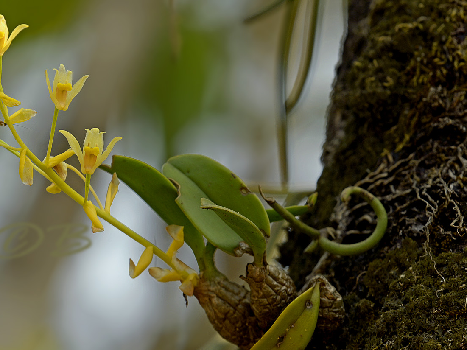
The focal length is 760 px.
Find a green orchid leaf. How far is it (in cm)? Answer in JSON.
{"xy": [222, 187], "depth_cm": 20.4}
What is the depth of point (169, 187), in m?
0.205
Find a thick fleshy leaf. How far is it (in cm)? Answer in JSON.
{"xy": [156, 196], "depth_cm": 20.9}
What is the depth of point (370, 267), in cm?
22.3
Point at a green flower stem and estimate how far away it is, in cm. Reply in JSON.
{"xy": [98, 211], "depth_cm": 20.0}
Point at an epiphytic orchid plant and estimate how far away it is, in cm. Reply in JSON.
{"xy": [185, 213], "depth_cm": 19.9}
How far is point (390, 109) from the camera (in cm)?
25.6
